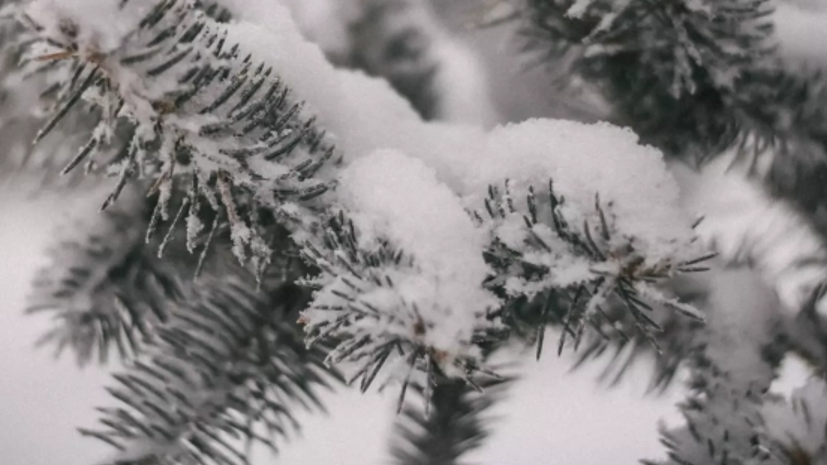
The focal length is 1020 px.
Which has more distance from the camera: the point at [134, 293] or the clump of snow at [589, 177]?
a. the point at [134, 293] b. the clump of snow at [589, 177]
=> a. the point at [134, 293]
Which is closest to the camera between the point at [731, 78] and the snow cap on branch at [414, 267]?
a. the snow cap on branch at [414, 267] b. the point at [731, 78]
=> a. the snow cap on branch at [414, 267]
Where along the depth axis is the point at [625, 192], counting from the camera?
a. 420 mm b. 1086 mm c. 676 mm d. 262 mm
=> d. 262 mm
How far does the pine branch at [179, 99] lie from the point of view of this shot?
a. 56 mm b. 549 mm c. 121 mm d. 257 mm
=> d. 257 mm
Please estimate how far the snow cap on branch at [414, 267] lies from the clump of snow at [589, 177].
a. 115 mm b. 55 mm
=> b. 55 mm
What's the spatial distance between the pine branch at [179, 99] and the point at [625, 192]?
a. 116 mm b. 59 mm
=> a. 116 mm
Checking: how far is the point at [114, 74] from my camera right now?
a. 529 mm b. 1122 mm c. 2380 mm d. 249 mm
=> d. 249 mm
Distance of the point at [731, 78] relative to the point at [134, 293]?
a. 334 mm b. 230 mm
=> b. 230 mm
